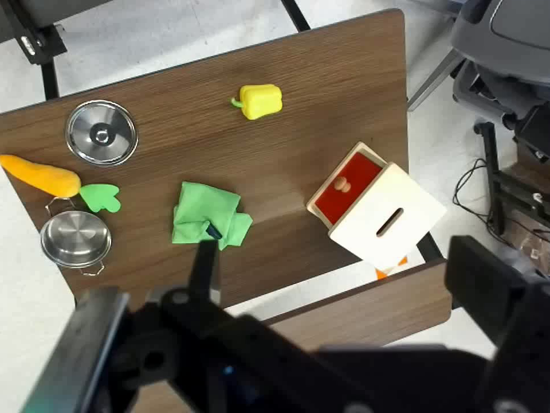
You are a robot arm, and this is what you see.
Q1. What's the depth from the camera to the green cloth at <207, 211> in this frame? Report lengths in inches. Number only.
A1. 25.3

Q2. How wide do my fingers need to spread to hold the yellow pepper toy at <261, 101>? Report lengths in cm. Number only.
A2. 4.7

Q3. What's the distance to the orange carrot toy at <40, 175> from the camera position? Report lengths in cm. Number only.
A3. 57.3

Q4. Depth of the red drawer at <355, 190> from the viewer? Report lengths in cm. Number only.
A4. 66.3

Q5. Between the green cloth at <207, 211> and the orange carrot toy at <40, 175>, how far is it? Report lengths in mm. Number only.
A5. 233

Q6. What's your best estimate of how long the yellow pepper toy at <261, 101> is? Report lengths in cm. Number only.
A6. 7.3

